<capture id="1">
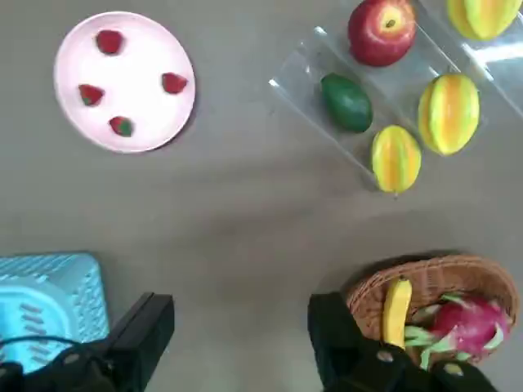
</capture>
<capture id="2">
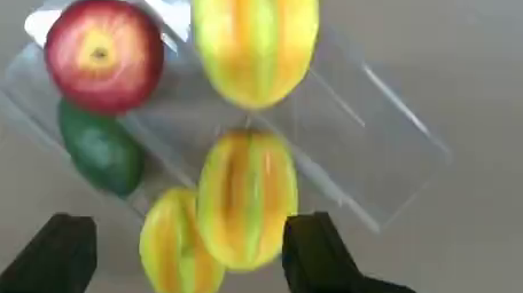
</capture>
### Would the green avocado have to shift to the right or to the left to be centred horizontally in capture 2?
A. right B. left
A

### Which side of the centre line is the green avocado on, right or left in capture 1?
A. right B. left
A

